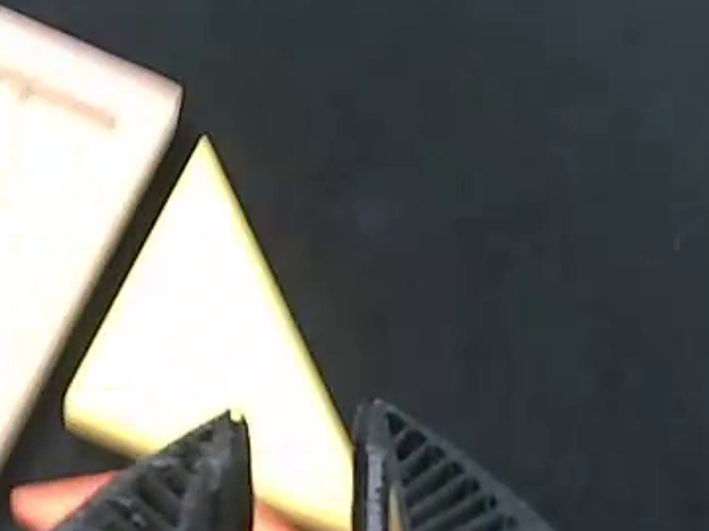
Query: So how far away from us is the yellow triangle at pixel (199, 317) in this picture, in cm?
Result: About 18.5 cm from the camera.
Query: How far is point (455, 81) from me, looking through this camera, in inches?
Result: 9.1 in, roughly.
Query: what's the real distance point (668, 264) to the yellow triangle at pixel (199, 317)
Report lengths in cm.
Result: Straight line: 11.7 cm.
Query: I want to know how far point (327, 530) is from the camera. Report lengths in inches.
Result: Its depth is about 6.8 in.
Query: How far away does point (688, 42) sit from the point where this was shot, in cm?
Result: Point (688, 42) sits about 26.2 cm away.
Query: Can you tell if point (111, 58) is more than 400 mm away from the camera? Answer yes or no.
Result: no
